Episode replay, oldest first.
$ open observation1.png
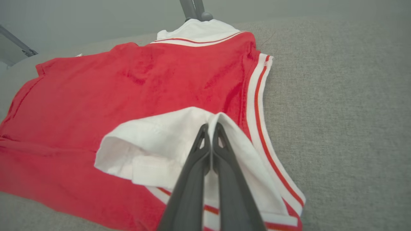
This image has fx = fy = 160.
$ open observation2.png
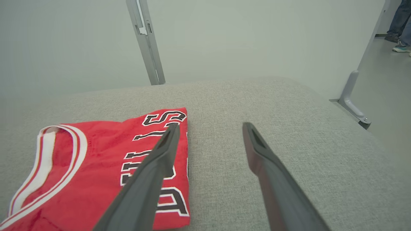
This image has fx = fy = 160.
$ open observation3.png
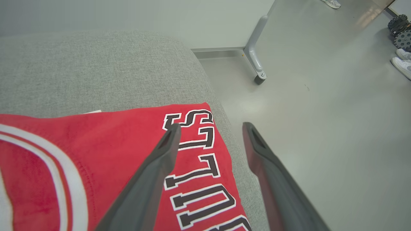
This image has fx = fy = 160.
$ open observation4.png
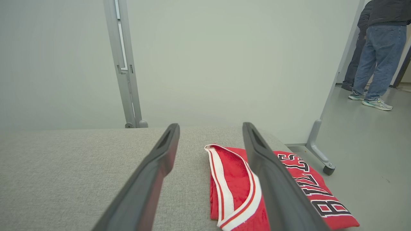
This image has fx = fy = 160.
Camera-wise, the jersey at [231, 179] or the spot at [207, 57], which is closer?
the jersey at [231, 179]
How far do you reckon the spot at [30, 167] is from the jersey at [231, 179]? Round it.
15 inches
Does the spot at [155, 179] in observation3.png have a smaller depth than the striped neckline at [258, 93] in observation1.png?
yes
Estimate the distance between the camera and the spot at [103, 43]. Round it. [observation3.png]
9 inches
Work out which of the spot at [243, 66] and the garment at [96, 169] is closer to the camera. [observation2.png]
the garment at [96, 169]
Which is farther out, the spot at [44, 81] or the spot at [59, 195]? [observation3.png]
the spot at [44, 81]
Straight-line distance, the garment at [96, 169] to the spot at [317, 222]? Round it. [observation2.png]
9 inches
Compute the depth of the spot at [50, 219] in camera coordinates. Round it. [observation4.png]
8 inches
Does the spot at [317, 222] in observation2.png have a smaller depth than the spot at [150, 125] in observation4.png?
yes
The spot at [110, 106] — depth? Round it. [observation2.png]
14 inches
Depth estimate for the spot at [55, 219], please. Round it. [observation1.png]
6 inches
